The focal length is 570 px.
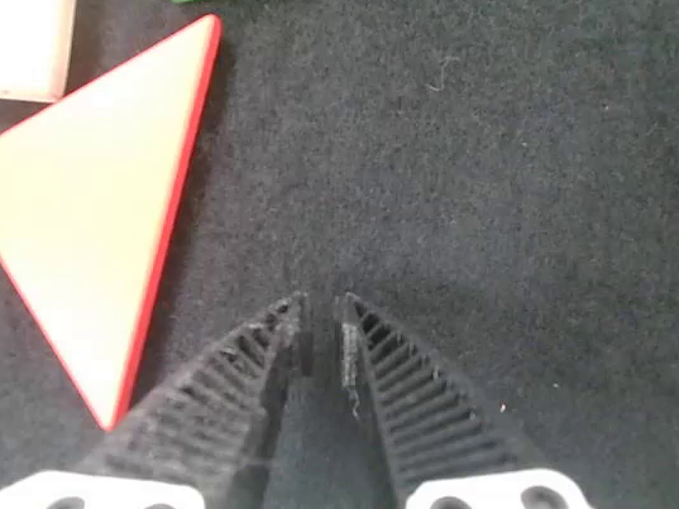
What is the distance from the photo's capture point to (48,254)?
0.125 meters

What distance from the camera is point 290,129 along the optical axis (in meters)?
0.138

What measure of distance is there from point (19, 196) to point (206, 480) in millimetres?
81

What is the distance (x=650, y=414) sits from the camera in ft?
0.464

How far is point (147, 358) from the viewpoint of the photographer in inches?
5.30

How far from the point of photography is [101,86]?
128 millimetres

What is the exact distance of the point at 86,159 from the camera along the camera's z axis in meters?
0.127

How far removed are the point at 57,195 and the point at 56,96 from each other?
0.081 ft

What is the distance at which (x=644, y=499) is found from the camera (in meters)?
0.141

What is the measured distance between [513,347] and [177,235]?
0.278ft

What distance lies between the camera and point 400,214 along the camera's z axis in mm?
139

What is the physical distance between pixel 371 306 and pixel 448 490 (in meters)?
0.049

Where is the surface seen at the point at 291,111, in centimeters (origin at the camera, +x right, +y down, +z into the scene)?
(-1.2, -3.5, 13.8)

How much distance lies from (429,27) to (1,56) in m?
0.101

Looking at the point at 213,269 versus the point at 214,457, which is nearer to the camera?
the point at 214,457

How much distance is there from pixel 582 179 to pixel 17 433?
146 millimetres

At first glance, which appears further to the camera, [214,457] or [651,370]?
[651,370]

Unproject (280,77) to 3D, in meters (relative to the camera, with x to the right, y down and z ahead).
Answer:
(-0.014, -0.043, 0.138)

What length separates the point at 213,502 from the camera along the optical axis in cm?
7.7

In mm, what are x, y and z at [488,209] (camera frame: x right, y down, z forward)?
(37, -11, 140)
